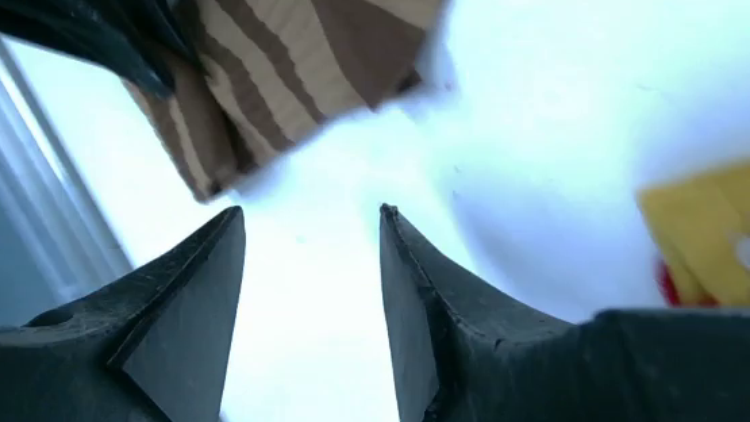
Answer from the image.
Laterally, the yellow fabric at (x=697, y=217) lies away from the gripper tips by 10.5 cm to the right.
